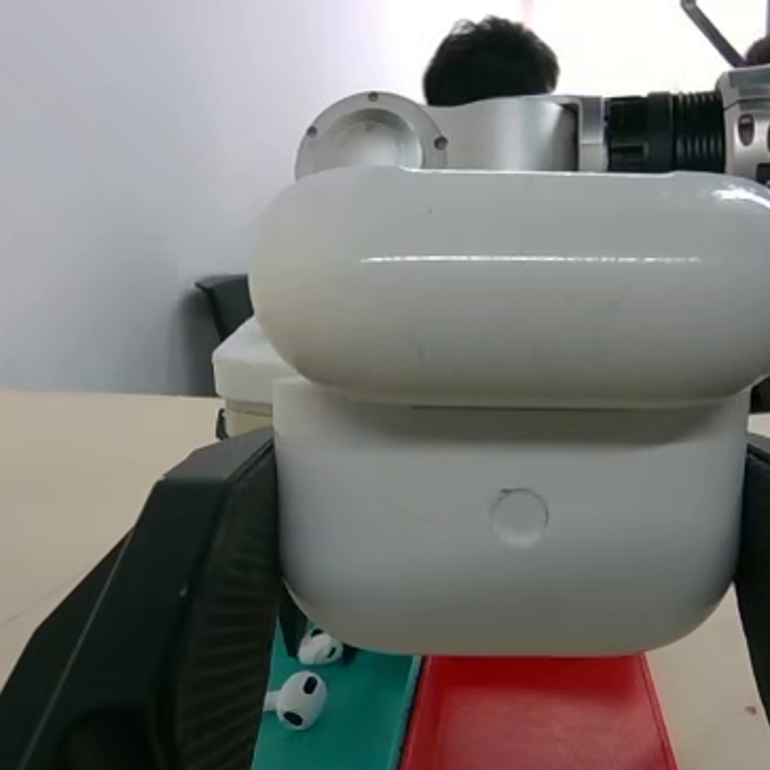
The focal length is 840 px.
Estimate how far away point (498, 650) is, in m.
0.090
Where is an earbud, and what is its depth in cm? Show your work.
Location: (301, 699)
Opposite edges: (280, 718), (321, 678)
Apparent size = √((321 - 280)² + (718 - 678)²) = 57 px
True size ≈ 1.7 cm
Depth = focal length · true size / apparent size = 840 · 1.7 / 57 = 25.1 cm
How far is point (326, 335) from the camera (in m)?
0.076
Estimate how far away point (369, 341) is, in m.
0.075
